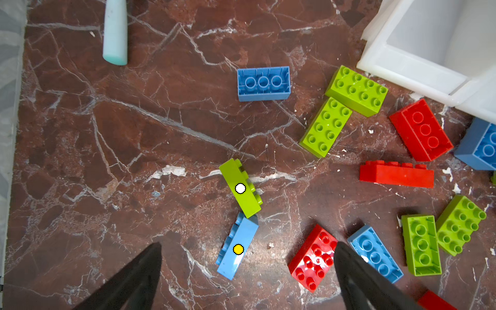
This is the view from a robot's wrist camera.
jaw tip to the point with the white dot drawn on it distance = 10 centimetres
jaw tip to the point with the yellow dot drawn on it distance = 11 centimetres
